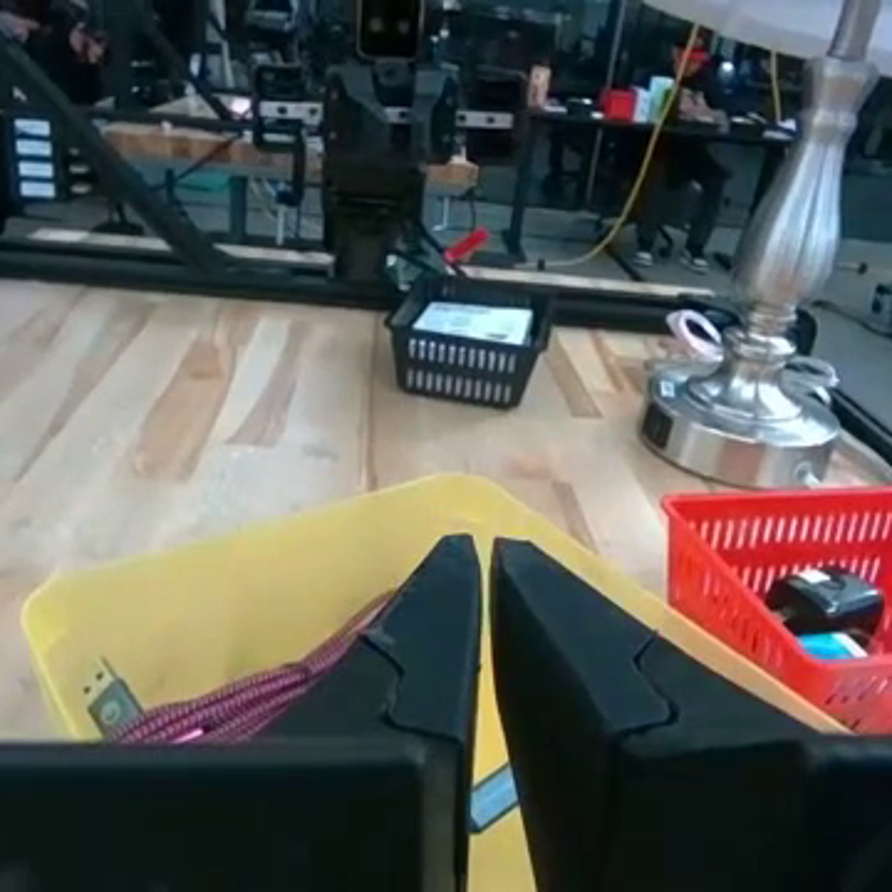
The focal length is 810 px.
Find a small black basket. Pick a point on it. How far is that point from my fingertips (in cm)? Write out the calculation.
Where the fingertips would meet: at (501, 580), depth ≈ 10.9 cm
Small black basket: at (452, 367), depth ≈ 56.8 cm
Ahead = object depth - fingertip depth = 56.8 - 10.9 = 45.9 cm
Right of the fingertips ≈ 1.0 cm
Down from the fingertips ≈ -7.1 cm
Straight-line distance = √(ahead² + right² + down²) = √(45.9² + 1.0² + (-7.1)²) = 46.5 cm
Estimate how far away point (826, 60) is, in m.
0.447
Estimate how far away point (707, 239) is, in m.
4.200
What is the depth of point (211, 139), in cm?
165.4
